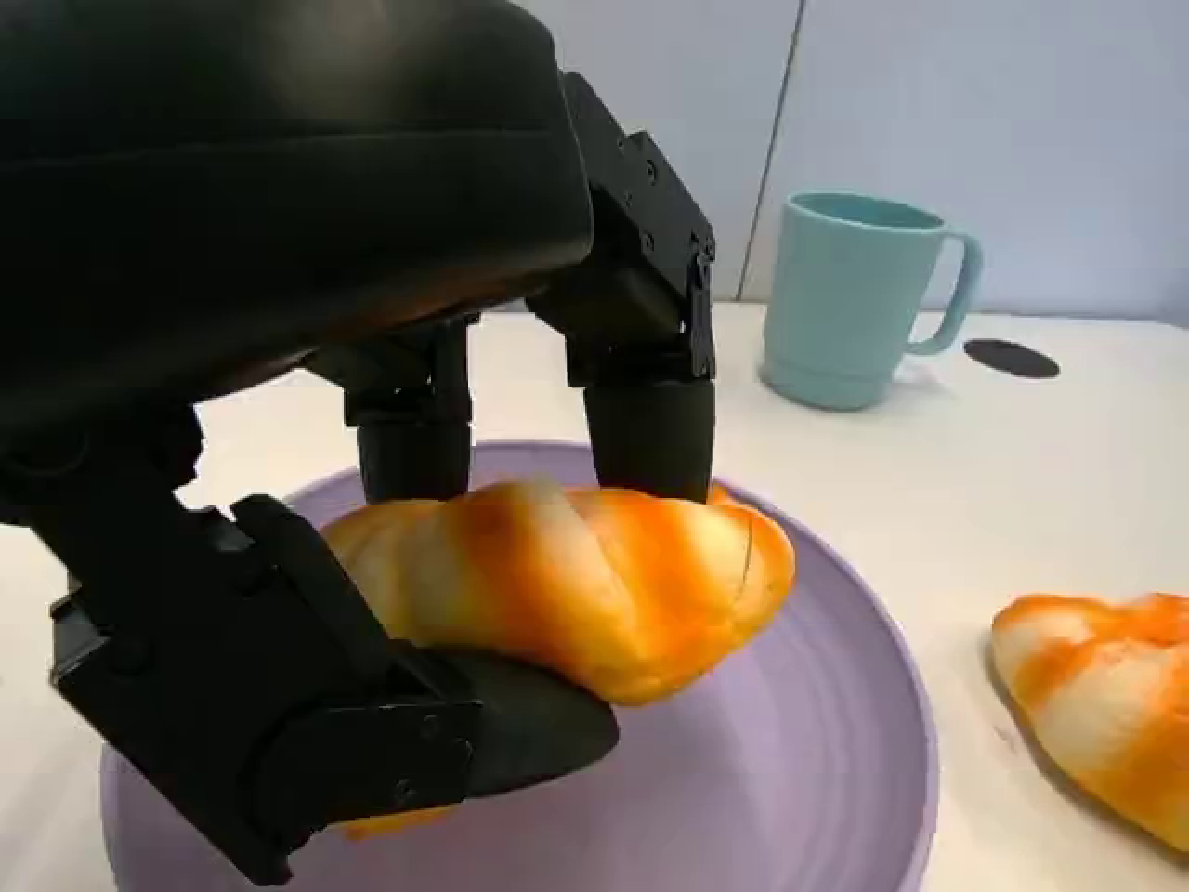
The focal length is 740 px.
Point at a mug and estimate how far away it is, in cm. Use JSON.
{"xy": [857, 259], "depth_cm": 32.2}
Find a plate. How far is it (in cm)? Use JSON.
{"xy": [783, 775], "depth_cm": 18.5}
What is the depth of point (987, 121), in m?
0.444
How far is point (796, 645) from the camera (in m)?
0.218
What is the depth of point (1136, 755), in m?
0.175
